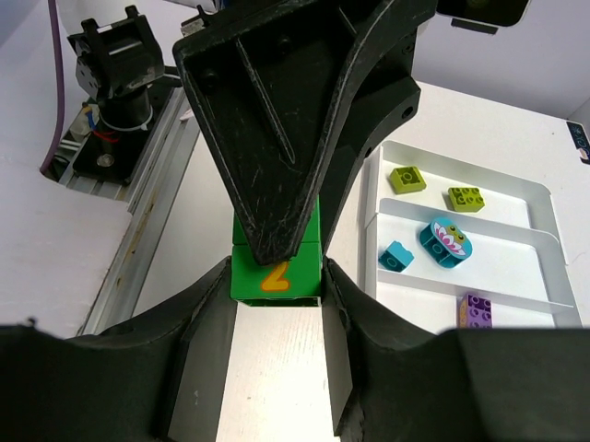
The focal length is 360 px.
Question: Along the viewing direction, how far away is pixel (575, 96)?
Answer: about 0.711 meters

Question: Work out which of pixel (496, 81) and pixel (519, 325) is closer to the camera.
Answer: pixel (519, 325)

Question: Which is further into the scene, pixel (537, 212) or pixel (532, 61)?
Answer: pixel (532, 61)

